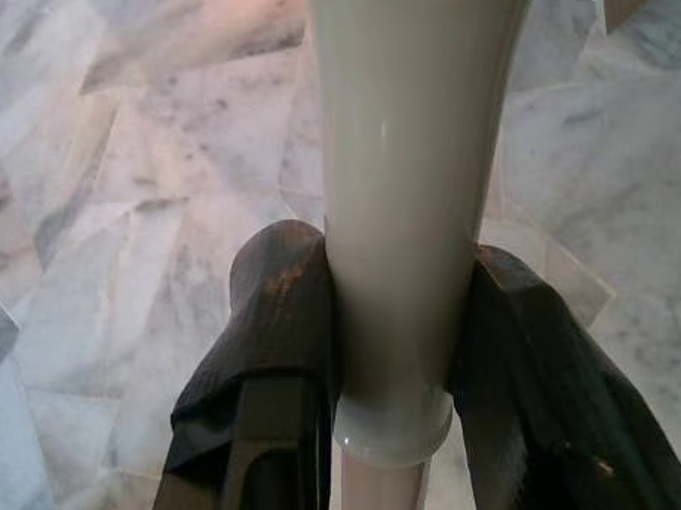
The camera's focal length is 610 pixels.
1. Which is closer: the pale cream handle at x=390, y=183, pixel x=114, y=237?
The pale cream handle at x=390, y=183 is nearer.
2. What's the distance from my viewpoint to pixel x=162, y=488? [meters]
That's 0.067 m.
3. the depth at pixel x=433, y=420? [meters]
Roughly 0.103 m.
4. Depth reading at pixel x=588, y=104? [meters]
Roughly 0.845 m from the viewpoint.
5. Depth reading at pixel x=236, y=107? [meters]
It's roughly 1.165 m from the lens.
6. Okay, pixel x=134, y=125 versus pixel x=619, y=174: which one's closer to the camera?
That's pixel x=619, y=174.
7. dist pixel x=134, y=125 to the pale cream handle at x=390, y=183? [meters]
approx 1.328 m
